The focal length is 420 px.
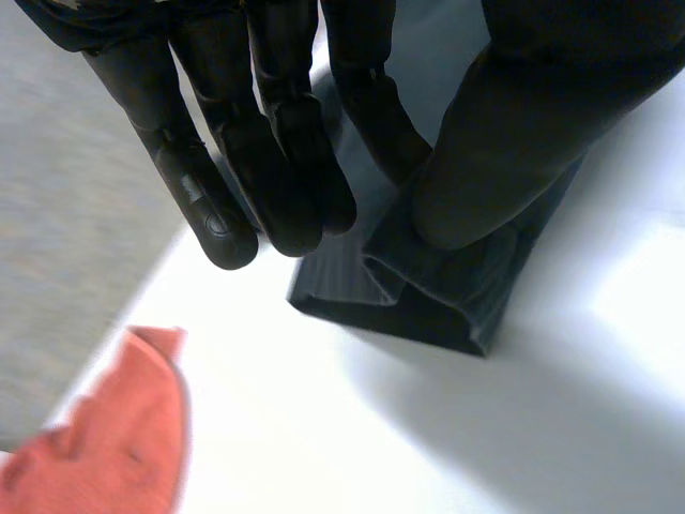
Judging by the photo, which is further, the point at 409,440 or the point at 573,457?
the point at 409,440

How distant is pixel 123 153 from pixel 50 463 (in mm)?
444

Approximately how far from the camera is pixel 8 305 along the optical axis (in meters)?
0.61

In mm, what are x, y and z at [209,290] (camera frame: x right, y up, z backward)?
(-155, -35, -485)

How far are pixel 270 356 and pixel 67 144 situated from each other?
0.50 meters

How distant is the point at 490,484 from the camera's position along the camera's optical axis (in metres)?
0.19

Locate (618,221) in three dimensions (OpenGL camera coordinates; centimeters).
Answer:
(14.7, 2.1, -22.3)

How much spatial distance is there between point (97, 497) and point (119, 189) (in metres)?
0.46

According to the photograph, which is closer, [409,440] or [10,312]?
[409,440]

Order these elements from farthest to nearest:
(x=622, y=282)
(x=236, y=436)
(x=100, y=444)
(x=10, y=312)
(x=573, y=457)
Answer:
(x=10, y=312) > (x=100, y=444) > (x=236, y=436) > (x=622, y=282) > (x=573, y=457)

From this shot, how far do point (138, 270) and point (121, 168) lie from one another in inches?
6.52

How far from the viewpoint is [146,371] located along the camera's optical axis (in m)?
0.43

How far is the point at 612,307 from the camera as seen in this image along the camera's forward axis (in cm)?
20.3

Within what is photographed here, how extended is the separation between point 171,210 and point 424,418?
60.8 cm

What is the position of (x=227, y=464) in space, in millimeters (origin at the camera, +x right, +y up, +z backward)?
(-83, -145, -297)

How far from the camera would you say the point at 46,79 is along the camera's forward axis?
1.903ft

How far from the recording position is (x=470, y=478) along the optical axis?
196mm

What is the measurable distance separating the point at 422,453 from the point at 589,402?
0.08m

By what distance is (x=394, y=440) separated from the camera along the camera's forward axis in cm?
22.6

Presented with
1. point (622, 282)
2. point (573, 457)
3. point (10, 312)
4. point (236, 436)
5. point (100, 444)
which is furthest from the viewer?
point (10, 312)

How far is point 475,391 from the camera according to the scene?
0.712 ft

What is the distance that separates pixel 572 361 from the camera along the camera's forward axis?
20.0 centimetres

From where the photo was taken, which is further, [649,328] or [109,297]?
[109,297]
